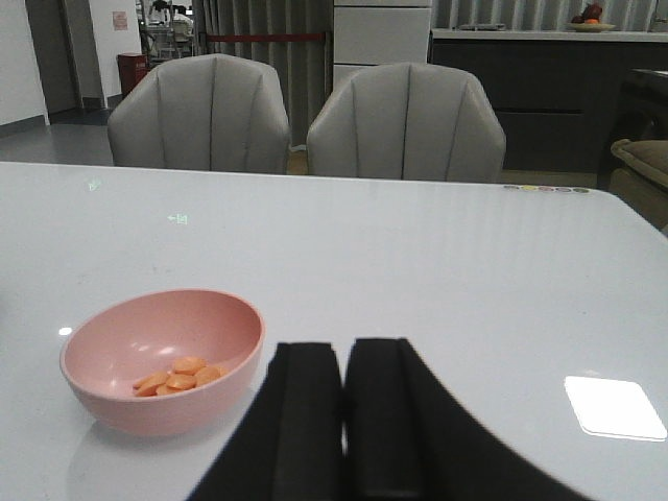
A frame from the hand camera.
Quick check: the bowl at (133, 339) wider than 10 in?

No

